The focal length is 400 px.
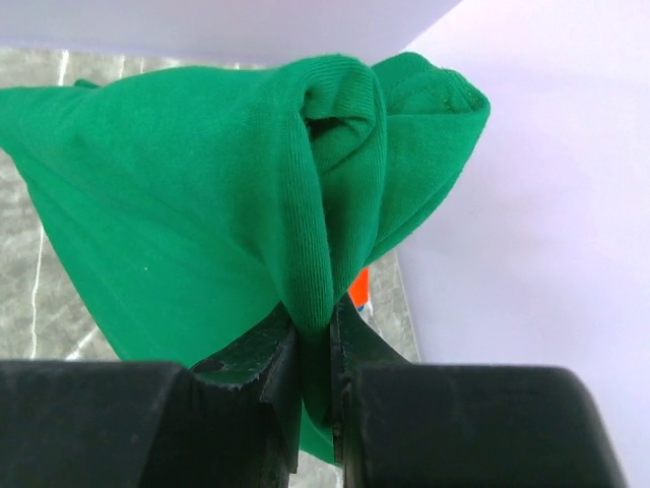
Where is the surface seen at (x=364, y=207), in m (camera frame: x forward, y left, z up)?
(0.099, -0.008, 0.009)

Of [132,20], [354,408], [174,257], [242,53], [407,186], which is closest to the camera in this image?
[354,408]

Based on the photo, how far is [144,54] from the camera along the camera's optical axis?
389 mm

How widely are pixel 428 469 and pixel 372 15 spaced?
460 mm

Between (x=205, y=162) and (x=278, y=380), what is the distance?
0.197ft

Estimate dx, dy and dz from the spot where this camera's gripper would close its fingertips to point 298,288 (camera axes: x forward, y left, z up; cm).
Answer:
(-5.1, 0.3, 0.7)

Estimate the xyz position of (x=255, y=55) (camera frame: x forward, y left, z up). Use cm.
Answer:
(44.2, 8.6, 20.8)

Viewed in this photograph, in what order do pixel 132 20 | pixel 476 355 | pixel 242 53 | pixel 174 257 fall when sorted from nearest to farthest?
1. pixel 174 257
2. pixel 132 20
3. pixel 242 53
4. pixel 476 355

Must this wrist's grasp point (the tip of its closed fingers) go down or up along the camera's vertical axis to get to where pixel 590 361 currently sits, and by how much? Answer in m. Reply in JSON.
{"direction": "down", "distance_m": 0.092}

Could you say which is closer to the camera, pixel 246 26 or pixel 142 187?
pixel 142 187

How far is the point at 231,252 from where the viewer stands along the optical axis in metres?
0.12

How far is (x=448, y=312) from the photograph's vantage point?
0.50 meters

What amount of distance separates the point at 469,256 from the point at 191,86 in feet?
1.32

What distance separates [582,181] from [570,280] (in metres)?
0.09

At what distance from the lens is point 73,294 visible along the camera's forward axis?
33.2 centimetres

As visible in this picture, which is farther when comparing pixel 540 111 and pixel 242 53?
pixel 242 53

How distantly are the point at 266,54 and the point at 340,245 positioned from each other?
410 mm

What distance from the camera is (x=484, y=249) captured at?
0.44 meters

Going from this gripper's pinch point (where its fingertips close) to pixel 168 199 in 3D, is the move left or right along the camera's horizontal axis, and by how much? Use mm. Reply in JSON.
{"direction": "left", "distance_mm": 44}

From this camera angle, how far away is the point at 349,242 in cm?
10.3

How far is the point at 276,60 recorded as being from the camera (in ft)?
1.52

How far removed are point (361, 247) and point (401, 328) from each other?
0.43m

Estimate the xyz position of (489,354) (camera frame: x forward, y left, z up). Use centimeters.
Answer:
(45.7, -18.0, -12.9)

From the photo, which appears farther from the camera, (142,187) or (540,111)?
(540,111)

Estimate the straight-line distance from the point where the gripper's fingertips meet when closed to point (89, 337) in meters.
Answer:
0.28

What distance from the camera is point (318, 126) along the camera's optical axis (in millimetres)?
97

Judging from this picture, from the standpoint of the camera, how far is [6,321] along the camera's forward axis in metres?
0.31
